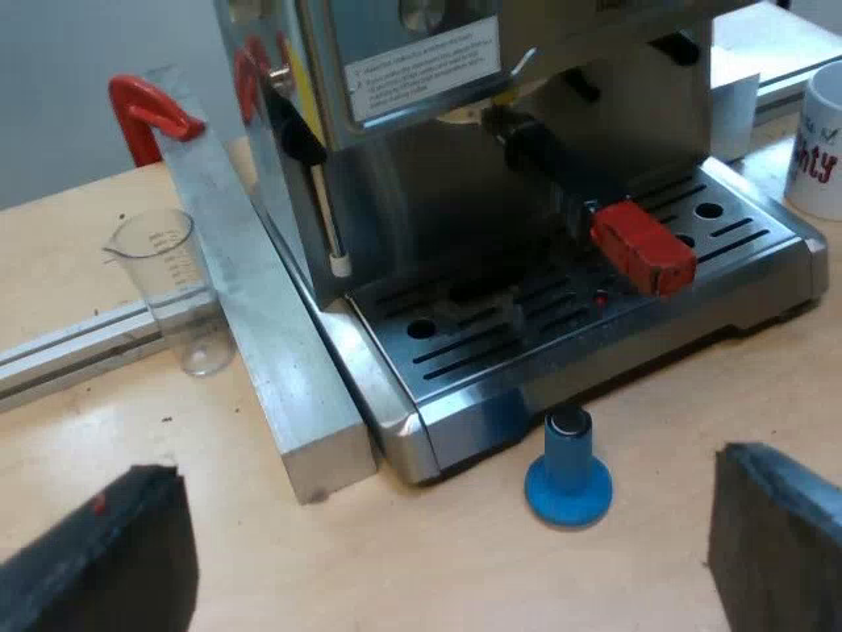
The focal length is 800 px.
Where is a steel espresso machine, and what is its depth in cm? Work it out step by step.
Pixel: (504, 220)
Opposite edges: (282, 253), (709, 116)
Span in pixels = √((709 − 282)² + (253 − 116)²) = 448 px
Physical span ≈ 32.7 cm
Distance from the camera = focal length × physical span ÷ span in pixels = 800 × 32.7 ÷ 448 = 58.4 cm
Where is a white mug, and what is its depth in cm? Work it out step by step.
Pixel: (813, 183)
Opposite edges: (813, 75), (813, 213)
Span in pixels = 213 − 75 = 138 px
Physical span ≈ 10.4 cm
Distance from the camera = focal length × physical span ÷ span in pixels = 800 × 10.4 ÷ 138 = 60.3 cm
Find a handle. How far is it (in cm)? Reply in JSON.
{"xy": [141, 105], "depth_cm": 74.0}
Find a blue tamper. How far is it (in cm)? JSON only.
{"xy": [569, 481], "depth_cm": 44.2}
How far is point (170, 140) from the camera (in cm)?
73.1
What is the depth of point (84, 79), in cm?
92.2
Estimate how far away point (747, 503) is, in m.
0.11
